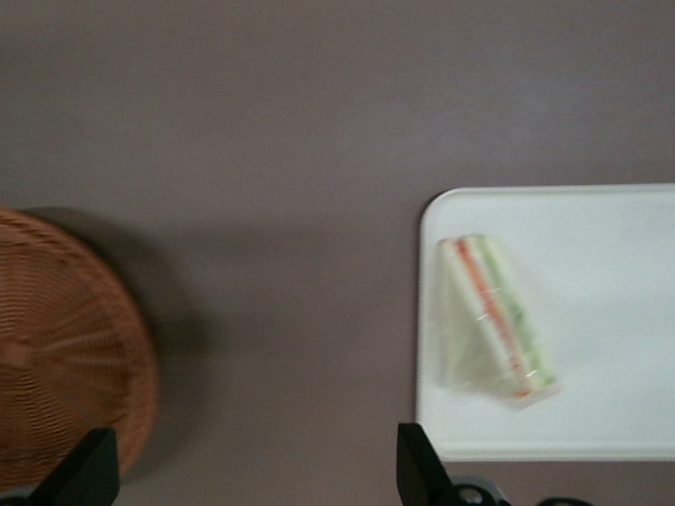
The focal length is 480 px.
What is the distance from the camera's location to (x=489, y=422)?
46.9 cm

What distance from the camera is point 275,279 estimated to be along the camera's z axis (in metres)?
0.45

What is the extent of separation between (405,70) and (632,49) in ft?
0.63

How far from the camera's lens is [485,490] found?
0.349 feet

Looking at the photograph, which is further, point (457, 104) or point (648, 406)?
point (648, 406)

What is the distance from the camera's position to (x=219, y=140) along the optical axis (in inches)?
17.00

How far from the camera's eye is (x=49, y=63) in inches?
16.63

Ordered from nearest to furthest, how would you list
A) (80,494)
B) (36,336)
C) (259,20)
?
(80,494) → (259,20) → (36,336)

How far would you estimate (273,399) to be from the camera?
0.47 meters

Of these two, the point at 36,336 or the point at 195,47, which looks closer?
the point at 195,47

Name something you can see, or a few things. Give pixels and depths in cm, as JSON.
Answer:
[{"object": "tray", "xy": [629, 327], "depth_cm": 45.4}]

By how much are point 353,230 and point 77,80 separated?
282 mm

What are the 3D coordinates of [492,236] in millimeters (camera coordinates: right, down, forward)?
(141, -15, 441)

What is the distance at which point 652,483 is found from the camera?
481 mm

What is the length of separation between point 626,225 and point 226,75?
38.2cm

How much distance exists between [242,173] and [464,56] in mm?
219

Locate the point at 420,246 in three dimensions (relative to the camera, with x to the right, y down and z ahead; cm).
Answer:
(7.6, -0.6, 44.5)

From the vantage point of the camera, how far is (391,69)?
42.2 cm
